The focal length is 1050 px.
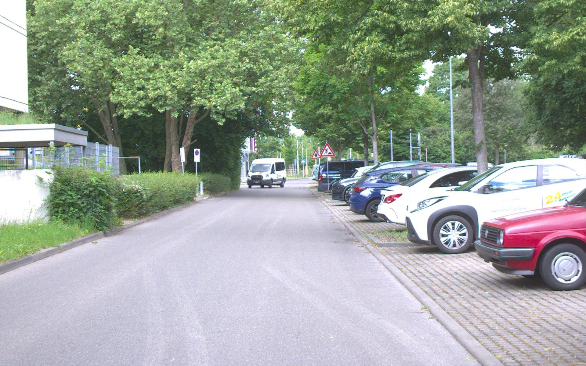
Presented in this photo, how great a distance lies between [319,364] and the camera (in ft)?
26.8

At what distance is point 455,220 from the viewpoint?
17.3 metres

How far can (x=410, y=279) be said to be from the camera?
1435 centimetres

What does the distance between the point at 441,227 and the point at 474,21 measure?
402 cm

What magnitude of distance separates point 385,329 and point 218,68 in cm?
4406

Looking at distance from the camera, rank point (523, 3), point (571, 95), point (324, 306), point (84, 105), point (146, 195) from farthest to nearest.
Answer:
point (84, 105) → point (571, 95) → point (146, 195) → point (523, 3) → point (324, 306)

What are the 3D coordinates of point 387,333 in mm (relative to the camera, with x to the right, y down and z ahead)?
(900, 1432, 9762)

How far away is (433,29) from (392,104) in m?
28.2

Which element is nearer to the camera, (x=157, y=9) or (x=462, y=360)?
(x=462, y=360)

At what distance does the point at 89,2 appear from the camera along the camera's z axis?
175ft

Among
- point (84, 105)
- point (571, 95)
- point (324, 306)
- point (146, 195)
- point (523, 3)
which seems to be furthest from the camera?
point (84, 105)

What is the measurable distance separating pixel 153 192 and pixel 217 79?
23661 millimetres

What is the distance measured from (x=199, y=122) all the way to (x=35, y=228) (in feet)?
131

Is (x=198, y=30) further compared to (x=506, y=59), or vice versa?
(x=198, y=30)

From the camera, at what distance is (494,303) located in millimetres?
11558

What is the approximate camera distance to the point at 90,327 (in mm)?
10222

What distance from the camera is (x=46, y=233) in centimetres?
1964

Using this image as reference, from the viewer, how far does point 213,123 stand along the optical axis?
65.8m

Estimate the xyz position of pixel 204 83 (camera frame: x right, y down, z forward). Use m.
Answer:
(-4.41, -4.90, 53.55)

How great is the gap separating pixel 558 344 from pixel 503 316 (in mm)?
1647

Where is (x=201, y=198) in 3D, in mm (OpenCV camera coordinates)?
(-3932, 832, 46052)

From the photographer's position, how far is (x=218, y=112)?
61369 mm

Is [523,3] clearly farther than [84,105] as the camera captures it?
No
